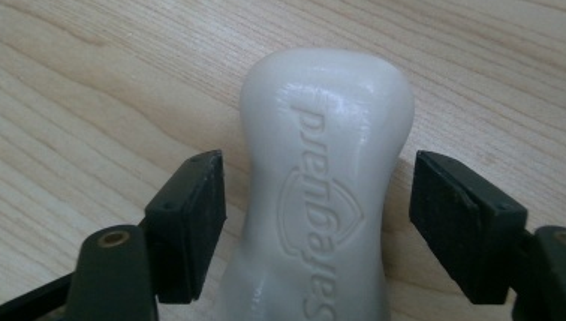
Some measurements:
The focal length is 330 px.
How far away from the viewer does the soap at <324, 194> sit? Roughly is fine. Answer in a sentence.
The estimated depth of the soap at <324, 194> from the camera is 72 millimetres.
Tell me how far into the scene pixel <255, 177> sits, measured from the camera. Roughly is fine. Answer in a sentence.
The photo places pixel <255, 177> at a depth of 78 millimetres.
What's the distance to pixel <262, 288> from the camera position? Roughly is fine. Answer in a sentence.
Pixel <262, 288> lies at roughly 73 millimetres from the camera.
how far is it the soap at <324, 194> to pixel <351, 254>
Roughly is fine. Answer in a sentence.
The distance separating the soap at <324, 194> and pixel <351, 254> is roughly 14 millimetres.
Give me the depth of pixel <351, 254>. Roughly is fine. Answer in a sentence.
The camera sees pixel <351, 254> at a depth of 71 millimetres.
Work out how far pixel <375, 198> is from the camera's viewpoint. Roughly is fine. Answer in a sentence.
The scene depth at pixel <375, 198> is 74 millimetres.
